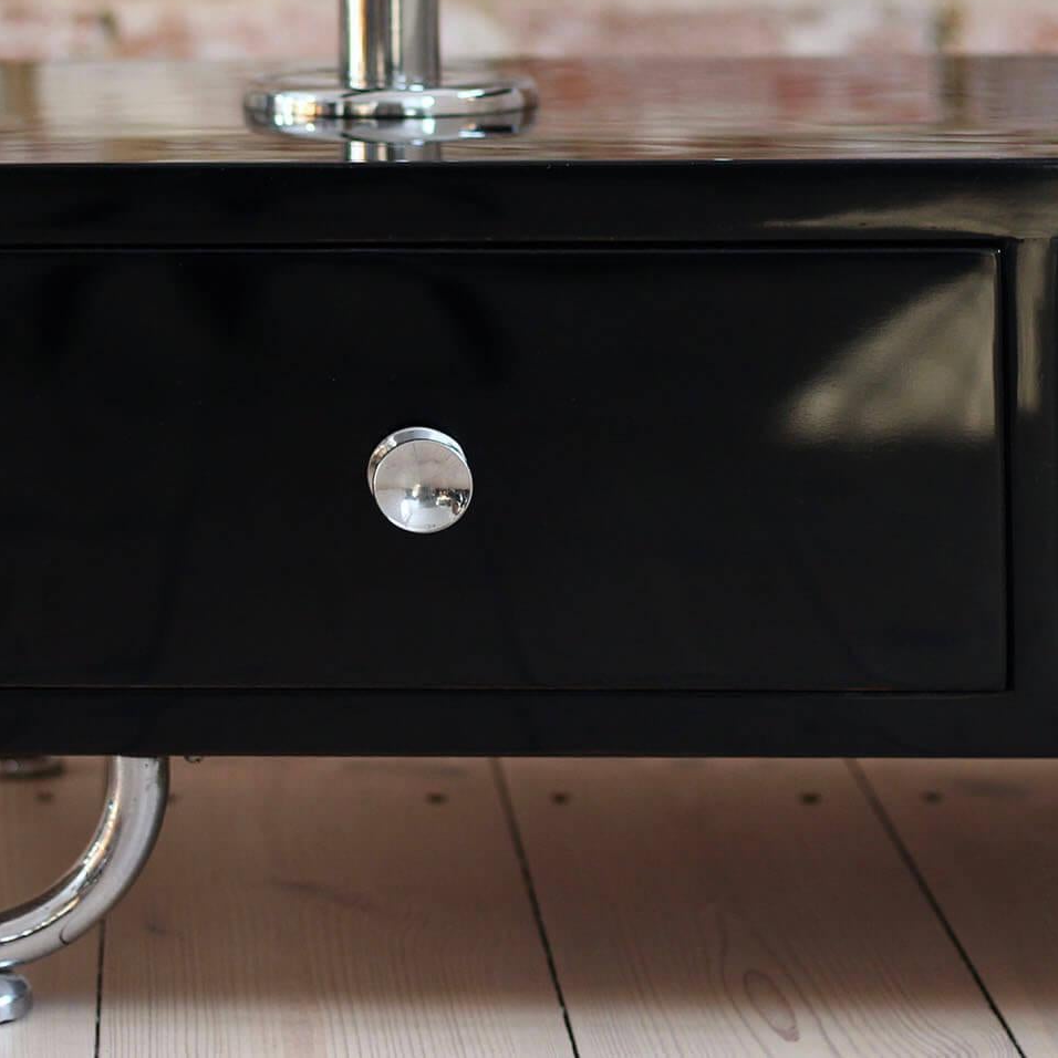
Give me the depth of the black drawer located at 560,410. Use a full sentence.
In camera coordinates, the black drawer located at 560,410 has a depth of 110.7 centimeters.
The chrome base disc located at 387,103 is how far from the camera? Use a full sentence.
The chrome base disc located at 387,103 lies at roughly 121.9 centimeters from the camera.
Roughly how far is pixel 465,322 from the chrome base disc located at 387,103 in the actual scene? Use a full sentence.
Pixel 465,322 and the chrome base disc located at 387,103 sit about 14.3 centimeters from each other.
Is it the case that pixel 861,883 lies farther from the camera than pixel 465,322? Reply YES or NO.
YES
Between pixel 799,545 and pixel 726,869, which is nearer the lens? Use a full sentence.
Of pixel 799,545 and pixel 726,869, the one nearer the lens is pixel 799,545.
